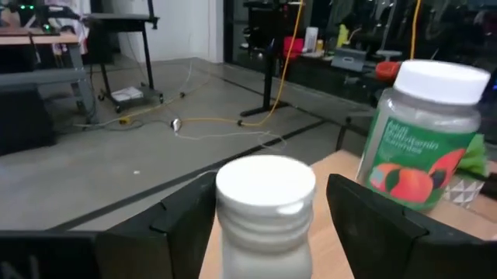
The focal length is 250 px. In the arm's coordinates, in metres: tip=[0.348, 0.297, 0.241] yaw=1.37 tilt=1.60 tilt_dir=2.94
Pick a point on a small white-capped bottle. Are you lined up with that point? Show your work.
Small white-capped bottle: at (264, 203)
Where the gripper would land if lowered straight down: (273, 186)
Offset right in the image ≈ -0.005 m
Offset up in the image ≈ -0.024 m
Image right, in the arm's axes = (cos(yaw), sin(yaw)) = (cos(1.37), sin(1.37)) = (0.199, 0.980)
Image up, in the arm's axes = (-sin(yaw), cos(yaw)) = (-0.980, 0.199)
Move = offset right × image right + offset up × image up = -0.005 × (0.199, 0.980) + (-0.024) × (-0.980, 0.199) = (0.023, -0.010) m
New position = tip + move = (0.348, 0.297) + (0.023, -0.010) = (0.371, 0.287) m
Distance to move = √(0.023² + (-0.010)²) = 0.025 m
Lined up (within 0.02 m)? 0.025 ≥ 0.02, so no
